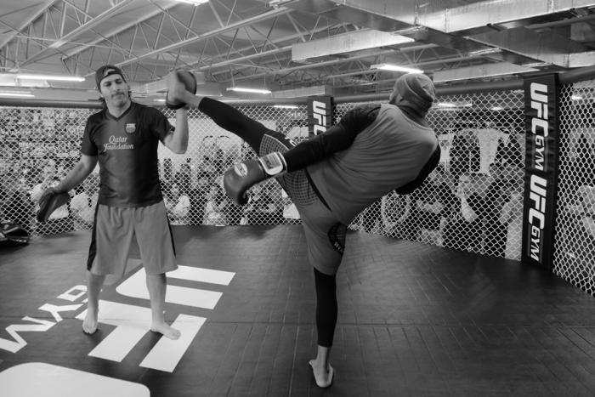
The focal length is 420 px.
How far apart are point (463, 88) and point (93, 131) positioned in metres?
2.76

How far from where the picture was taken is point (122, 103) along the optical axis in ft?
6.65

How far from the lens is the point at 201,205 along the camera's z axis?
473 centimetres

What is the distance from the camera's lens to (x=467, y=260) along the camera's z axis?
3475mm

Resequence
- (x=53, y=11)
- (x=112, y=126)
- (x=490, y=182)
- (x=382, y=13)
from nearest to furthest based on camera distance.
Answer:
(x=112, y=126), (x=490, y=182), (x=382, y=13), (x=53, y=11)

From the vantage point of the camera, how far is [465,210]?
150 inches

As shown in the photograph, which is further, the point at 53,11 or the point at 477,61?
the point at 477,61

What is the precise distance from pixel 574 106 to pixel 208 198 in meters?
3.48

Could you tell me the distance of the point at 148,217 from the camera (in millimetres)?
2076

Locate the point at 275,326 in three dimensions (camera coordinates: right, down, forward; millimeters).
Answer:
(-117, 692, 2273)

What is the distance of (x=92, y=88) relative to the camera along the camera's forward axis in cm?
1509

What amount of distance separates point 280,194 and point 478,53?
218 inches

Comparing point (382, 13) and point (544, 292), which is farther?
point (382, 13)

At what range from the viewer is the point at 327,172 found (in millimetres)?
1589

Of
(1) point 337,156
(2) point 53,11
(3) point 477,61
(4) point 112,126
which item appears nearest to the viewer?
(1) point 337,156

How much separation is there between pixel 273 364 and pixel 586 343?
5.10 feet

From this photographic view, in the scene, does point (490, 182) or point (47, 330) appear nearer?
point (47, 330)

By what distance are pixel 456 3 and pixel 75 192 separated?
619cm

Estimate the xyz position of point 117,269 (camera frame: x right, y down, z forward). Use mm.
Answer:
(-907, 356, 2127)

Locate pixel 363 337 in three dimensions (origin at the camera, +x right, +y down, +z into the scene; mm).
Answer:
(337, 713, 2156)

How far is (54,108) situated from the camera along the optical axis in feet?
12.8

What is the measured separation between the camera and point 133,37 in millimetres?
11047

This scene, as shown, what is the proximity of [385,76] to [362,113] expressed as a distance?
1639 centimetres
